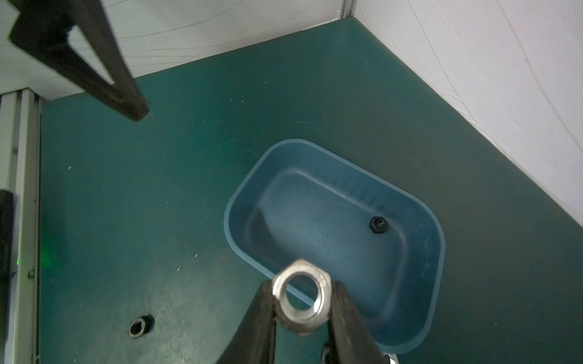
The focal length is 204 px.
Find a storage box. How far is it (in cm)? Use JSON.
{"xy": [314, 158], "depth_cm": 31.1}
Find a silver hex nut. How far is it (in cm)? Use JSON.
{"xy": [301, 296], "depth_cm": 20.0}
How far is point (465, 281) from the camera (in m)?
0.290
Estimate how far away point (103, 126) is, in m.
0.367
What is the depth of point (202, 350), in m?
0.235
